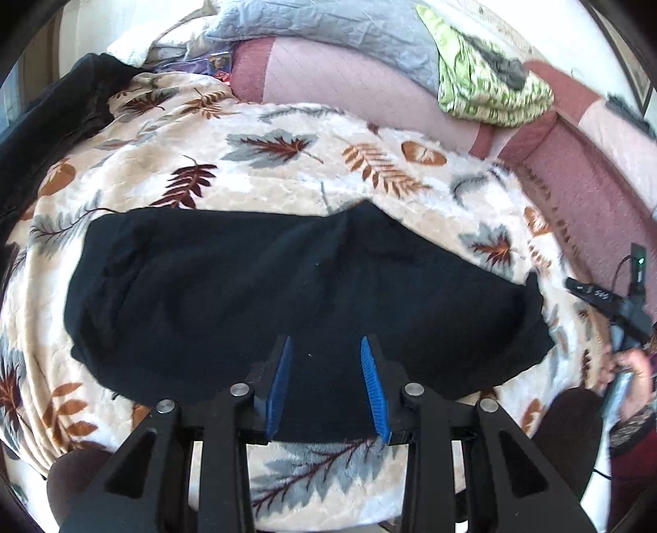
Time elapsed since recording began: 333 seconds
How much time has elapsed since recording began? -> 333 seconds have elapsed since recording began.
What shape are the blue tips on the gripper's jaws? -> Narrow, tapering wedges
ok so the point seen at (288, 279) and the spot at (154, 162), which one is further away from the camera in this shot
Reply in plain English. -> From the camera's viewpoint, the farther of the point seen at (288, 279) and the spot at (154, 162) is the spot at (154, 162).
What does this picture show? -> It shows a view past two black gripper jaws with blue tips toward a piece of black fabric spread on a leaf-print cover, with pillows and other cloths behind it and a hand holding another device at the right.
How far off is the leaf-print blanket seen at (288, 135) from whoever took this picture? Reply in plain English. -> The depth of the leaf-print blanket seen at (288, 135) is 0.375 m.
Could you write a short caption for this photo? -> A gripper reaches toward a dark cloth laid out on a patterned cover.
